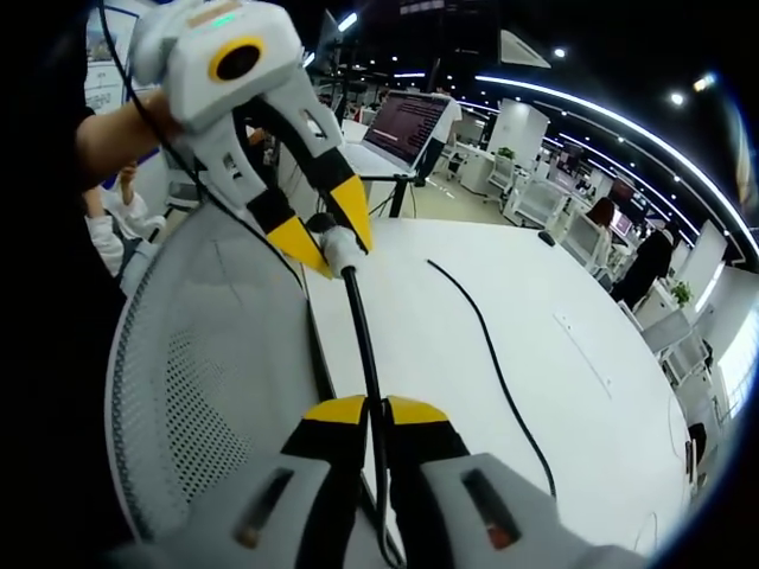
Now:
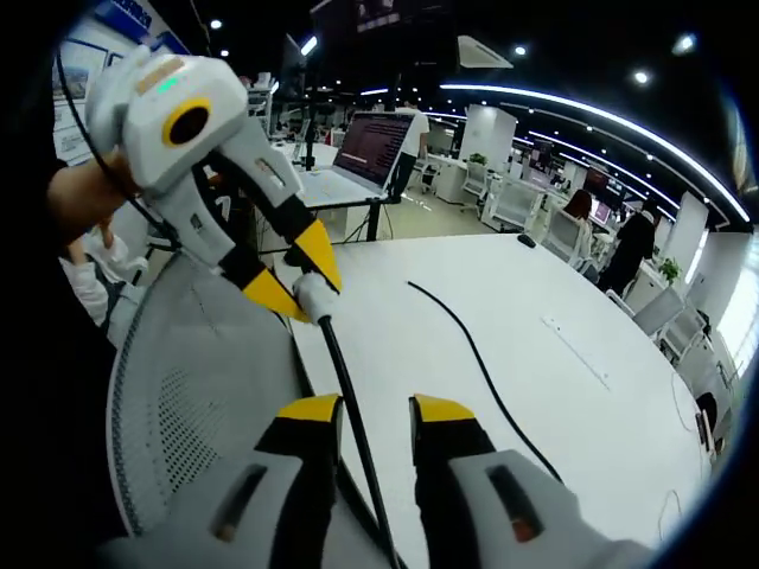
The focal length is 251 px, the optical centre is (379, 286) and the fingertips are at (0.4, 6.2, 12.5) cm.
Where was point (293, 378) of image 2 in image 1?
[306, 348]
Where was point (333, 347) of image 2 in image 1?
[354, 299]
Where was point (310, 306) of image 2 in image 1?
[335, 255]
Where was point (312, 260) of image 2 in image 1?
[345, 213]
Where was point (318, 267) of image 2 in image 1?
[350, 221]
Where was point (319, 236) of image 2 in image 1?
[355, 191]
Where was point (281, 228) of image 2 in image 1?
[317, 179]
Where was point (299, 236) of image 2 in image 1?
[335, 188]
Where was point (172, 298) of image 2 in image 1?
[191, 247]
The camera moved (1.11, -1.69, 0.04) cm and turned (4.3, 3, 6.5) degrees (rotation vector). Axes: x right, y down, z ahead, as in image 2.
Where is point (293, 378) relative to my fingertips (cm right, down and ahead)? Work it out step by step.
Same point in image 1: (306, 348)
Lens distortion: small
Corrected for the turn = (306, 348) rotated by (-4.3, -3, -6.5) degrees = (299, 379)
Shift in x = 299 − 293 = 6 px, too small to triangulate
Depth by eye ≈ 34.2 cm
Right of the camera ≈ -12.9 cm
Down from the camera ≈ 13.8 cm
From the fingertips = (right, down, depth) − fingertips = (-12.9, 13.8, 34.2) − (0.4, 6.2, 12.5) = (-13.3, 7.6, 21.7) cm
If I closed now, would that point be between the fingertips? no
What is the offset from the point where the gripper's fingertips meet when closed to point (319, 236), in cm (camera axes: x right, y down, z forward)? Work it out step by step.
Same point in image 1: (355, 191)
Lens distortion: too large to triangulate
Depth by eye ≈ 14.3 cm
Right of the camera ≈ -3.5 cm
Down from the camera ≈ -3.0 cm
From the fingertips = (right, down, depth) − fingertips = (-3.5, -3.0, 14.3) − (0.4, 6.2, 12.5) = (-3.9, -9.2, 1.8) cm
If I closed now, would that point be between the fingertips? no
